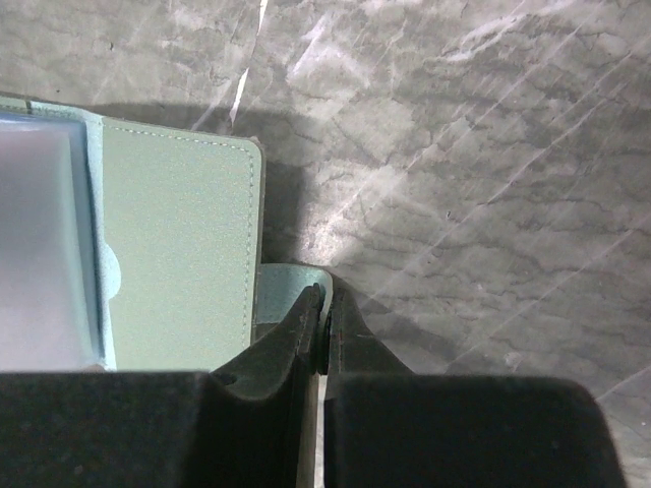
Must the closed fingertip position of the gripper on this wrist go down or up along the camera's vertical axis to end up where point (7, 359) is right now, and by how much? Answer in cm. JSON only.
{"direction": "down", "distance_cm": 2.1}

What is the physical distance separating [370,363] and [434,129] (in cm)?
7.6

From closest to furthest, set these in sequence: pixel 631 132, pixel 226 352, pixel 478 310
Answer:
1. pixel 631 132
2. pixel 478 310
3. pixel 226 352

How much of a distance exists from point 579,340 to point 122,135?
0.527ft

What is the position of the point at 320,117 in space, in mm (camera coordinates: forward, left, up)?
(137, 1, 39)

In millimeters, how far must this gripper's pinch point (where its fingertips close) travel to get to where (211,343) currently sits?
48

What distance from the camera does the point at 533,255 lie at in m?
0.131

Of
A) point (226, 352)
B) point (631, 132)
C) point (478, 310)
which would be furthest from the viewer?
point (226, 352)

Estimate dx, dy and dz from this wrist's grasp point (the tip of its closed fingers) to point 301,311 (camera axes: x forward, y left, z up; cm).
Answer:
(-3.1, 0.7, 0.0)

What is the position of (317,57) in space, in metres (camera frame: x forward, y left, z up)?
(0.132, 0.002, 0.056)

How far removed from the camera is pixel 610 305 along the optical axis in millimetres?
129

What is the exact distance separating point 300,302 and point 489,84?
8.1 centimetres

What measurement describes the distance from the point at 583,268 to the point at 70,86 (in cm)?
18.1

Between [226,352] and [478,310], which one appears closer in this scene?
[478,310]

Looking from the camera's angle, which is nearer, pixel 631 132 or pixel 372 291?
pixel 631 132

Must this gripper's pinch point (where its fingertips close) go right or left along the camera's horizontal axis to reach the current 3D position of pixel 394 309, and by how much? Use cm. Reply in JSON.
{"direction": "right", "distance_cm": 2.2}

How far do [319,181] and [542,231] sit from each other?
0.230ft

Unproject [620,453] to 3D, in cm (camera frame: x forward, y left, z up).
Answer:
(14.2, -9.9, -7.0)

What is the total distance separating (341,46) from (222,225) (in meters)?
0.067

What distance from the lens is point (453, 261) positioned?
0.139 meters

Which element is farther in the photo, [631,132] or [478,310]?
[478,310]

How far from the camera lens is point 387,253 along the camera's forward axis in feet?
0.472

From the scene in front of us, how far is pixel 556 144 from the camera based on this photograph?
12.1 centimetres

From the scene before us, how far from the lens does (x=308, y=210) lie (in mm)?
147

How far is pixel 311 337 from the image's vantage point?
103 mm

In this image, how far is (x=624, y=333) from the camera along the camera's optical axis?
0.428 feet

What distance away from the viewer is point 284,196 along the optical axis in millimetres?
148
